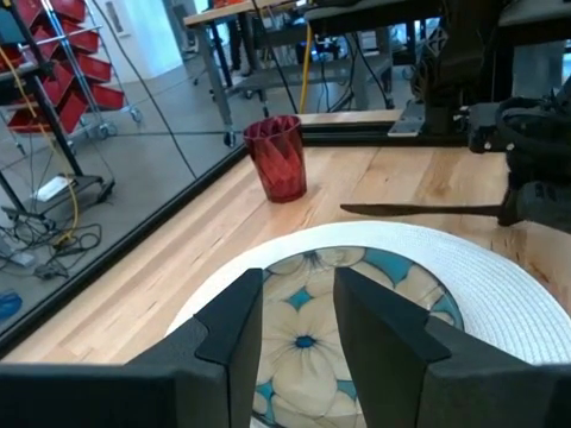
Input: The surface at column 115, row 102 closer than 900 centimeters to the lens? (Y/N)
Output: Y
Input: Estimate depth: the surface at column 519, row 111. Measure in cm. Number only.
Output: 35.9
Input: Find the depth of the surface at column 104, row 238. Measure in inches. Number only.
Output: 93.4
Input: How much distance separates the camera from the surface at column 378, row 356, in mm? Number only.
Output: 76
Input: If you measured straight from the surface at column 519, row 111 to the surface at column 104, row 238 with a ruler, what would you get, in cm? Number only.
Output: 244.4
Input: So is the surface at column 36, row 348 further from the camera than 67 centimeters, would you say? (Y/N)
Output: N
